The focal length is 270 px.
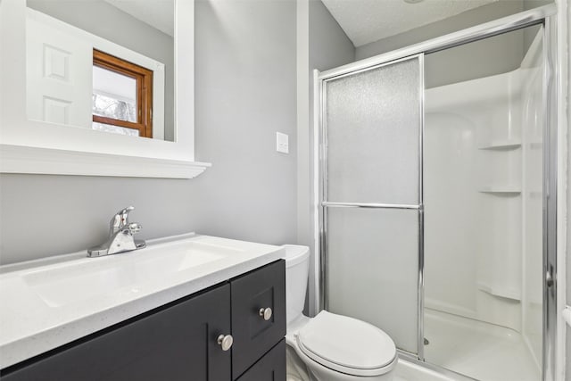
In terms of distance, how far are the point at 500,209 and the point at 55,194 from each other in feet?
8.05

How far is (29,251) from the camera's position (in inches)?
26.3

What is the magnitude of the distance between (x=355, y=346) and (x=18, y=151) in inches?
51.3

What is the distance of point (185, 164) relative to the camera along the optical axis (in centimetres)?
96

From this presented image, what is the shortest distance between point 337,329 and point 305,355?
0.71ft

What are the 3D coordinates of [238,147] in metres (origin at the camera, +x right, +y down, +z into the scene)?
(-0.22, -0.21, 1.30)

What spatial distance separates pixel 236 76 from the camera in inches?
51.0

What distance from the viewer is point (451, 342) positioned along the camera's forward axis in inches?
70.8

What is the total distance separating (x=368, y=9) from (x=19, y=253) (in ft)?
7.56

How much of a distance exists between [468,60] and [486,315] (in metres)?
1.89

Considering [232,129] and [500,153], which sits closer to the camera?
[232,129]

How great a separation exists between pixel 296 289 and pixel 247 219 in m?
0.43

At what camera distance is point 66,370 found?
360 millimetres

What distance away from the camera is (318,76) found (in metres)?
1.80

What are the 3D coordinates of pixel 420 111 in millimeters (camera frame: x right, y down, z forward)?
(738, -429, 1479)

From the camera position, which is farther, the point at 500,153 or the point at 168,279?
the point at 500,153

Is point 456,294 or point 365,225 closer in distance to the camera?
point 365,225

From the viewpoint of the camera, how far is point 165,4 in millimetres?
966

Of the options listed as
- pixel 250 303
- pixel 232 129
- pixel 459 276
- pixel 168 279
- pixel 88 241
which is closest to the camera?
pixel 168 279

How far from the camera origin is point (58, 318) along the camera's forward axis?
0.38 m

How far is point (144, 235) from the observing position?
35.7 inches

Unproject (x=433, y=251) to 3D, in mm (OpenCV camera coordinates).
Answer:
(1162, 478, 2133)

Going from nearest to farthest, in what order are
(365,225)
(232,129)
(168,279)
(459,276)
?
(168,279), (232,129), (365,225), (459,276)
